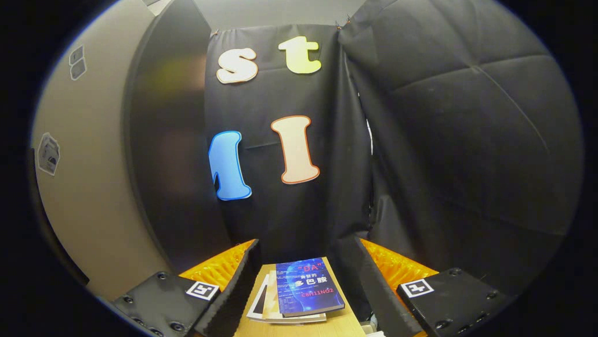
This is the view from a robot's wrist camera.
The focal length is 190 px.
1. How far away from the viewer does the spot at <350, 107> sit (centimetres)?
79.4 centimetres
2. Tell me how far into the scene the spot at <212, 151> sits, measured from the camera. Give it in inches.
26.5 inches
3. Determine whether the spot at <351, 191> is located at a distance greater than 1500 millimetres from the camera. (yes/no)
no
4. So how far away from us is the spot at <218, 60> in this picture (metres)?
0.669 metres
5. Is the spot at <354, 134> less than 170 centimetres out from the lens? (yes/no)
yes
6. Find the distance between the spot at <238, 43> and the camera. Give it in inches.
27.2 inches
